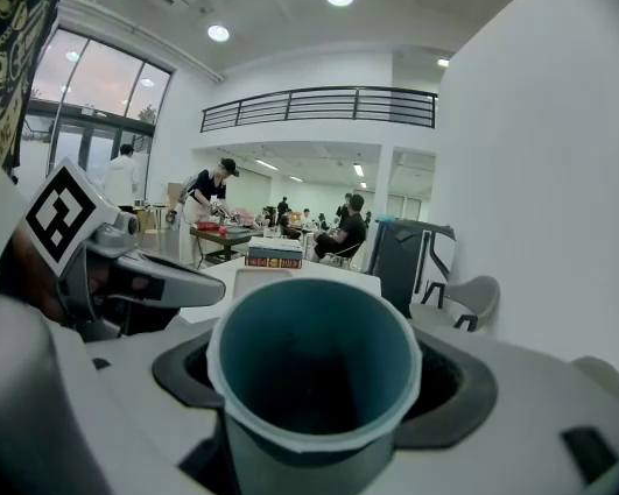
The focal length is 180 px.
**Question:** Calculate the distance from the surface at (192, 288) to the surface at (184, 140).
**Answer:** 6.32 m

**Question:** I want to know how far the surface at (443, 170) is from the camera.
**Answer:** 1.98 m

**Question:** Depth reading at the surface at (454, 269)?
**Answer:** 1.42 m

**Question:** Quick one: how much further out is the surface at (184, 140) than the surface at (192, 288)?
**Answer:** 4.01 m

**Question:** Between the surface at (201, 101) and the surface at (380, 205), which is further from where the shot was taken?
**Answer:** the surface at (201, 101)

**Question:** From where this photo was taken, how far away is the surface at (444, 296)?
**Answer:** 1.14 m

